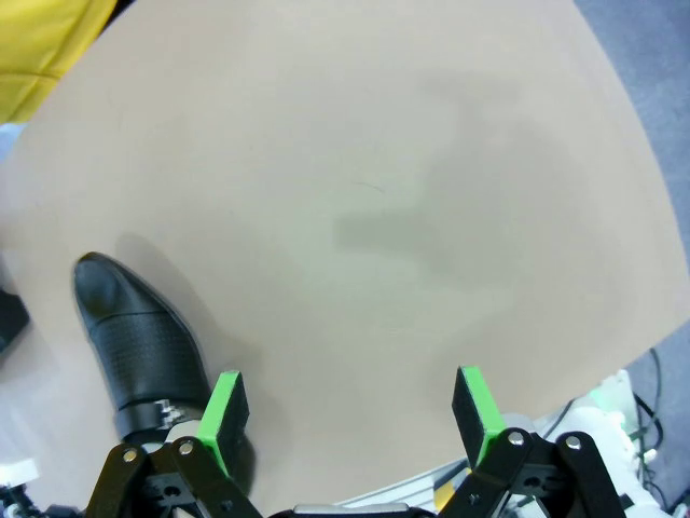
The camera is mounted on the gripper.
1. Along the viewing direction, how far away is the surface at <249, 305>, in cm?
36 cm.
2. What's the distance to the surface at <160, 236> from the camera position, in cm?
36 cm.
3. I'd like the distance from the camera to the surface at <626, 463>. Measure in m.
0.36 m.
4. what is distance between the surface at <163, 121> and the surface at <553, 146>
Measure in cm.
36 cm.
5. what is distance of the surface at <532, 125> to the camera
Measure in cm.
29 cm.
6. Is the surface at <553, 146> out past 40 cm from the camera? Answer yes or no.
No.
